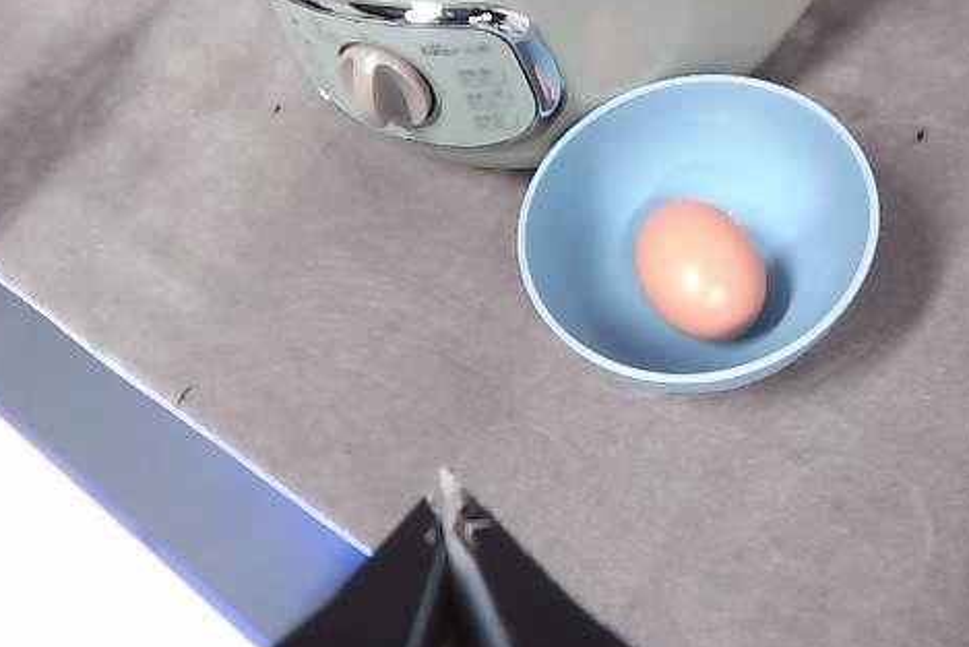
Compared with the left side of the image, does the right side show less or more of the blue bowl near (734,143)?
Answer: more
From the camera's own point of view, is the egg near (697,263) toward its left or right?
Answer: right
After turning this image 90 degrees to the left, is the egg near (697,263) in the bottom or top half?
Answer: top
